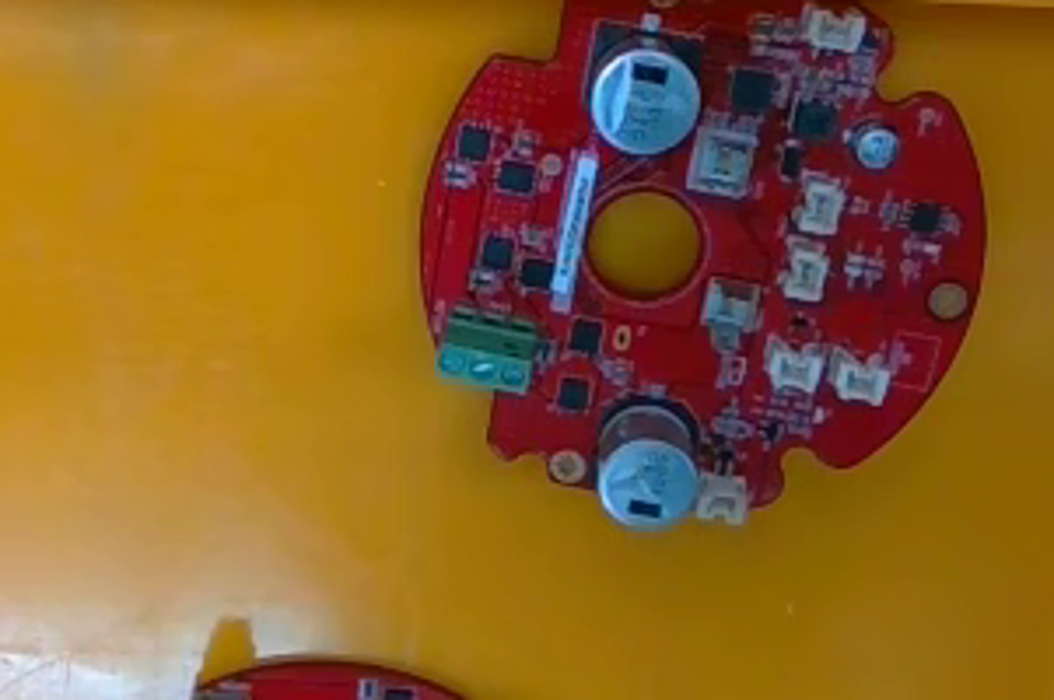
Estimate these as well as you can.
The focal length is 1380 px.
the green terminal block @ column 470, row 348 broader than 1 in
No.
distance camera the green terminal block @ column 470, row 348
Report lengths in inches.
9 in.
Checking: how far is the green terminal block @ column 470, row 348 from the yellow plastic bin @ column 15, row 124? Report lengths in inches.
3 in.
